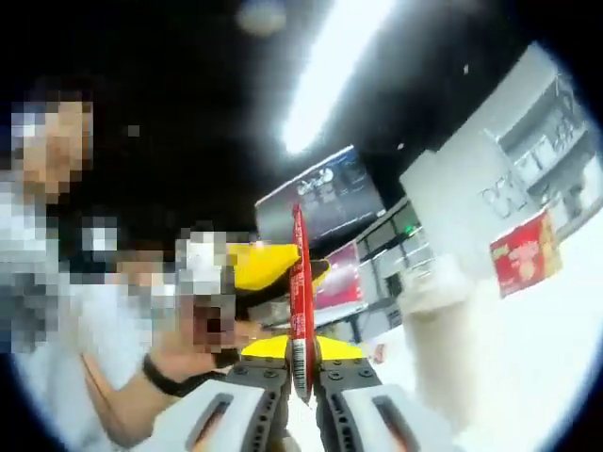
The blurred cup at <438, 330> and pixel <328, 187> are 0.770 m apart.
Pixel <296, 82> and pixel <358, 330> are 2.007 m apart.
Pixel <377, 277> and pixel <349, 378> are 4.721 m apart.
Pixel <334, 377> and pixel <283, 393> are 0.022 m apart.
